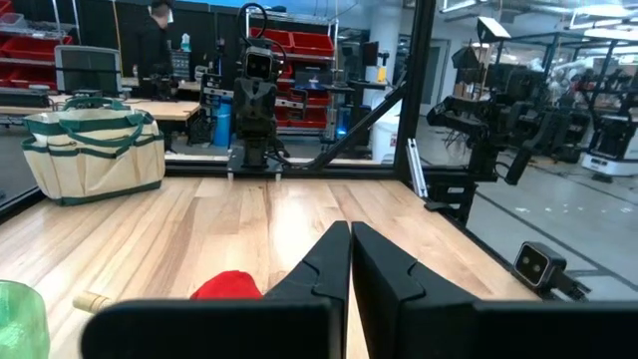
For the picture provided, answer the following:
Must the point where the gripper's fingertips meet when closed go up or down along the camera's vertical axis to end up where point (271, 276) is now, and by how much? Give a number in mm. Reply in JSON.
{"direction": "down", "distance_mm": 99}

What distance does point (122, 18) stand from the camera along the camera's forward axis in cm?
430.4

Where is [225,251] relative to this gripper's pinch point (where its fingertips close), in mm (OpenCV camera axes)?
(-144, 78, 341)

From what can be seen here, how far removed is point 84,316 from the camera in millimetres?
316

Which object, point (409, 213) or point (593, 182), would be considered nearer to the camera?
point (409, 213)

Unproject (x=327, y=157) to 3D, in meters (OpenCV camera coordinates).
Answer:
(0.014, -0.060, 0.765)

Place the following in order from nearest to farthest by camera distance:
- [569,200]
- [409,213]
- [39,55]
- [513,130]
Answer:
1. [409,213]
2. [513,130]
3. [569,200]
4. [39,55]

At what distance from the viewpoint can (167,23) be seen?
446.8 cm

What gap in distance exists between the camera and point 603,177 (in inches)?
172.63

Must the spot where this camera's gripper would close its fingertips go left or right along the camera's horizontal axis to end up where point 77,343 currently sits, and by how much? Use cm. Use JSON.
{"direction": "left", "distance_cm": 23.0}

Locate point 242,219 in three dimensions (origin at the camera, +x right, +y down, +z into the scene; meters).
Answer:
(-0.133, 0.063, 0.544)

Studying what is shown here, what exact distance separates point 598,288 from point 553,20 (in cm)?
451.5

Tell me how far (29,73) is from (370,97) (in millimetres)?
4345

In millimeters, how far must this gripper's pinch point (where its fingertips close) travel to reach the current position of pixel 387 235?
436

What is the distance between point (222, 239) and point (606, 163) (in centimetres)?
584.3

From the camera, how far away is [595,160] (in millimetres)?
4719

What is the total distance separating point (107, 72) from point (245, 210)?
10.161 ft

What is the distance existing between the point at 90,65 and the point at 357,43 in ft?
10.685

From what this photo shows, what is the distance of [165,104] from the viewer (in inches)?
90.42

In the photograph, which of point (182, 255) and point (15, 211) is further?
point (15, 211)

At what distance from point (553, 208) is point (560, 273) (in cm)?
330.4

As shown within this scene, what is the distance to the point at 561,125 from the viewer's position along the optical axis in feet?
2.132

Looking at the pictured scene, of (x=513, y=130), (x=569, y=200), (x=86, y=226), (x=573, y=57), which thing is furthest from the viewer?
(x=573, y=57)

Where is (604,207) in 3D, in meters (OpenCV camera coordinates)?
(2.849, 0.257, 3.212)

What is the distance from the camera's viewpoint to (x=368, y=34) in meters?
4.636

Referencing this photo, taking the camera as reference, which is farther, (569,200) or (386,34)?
(386,34)

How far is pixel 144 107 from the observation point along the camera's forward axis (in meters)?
2.097
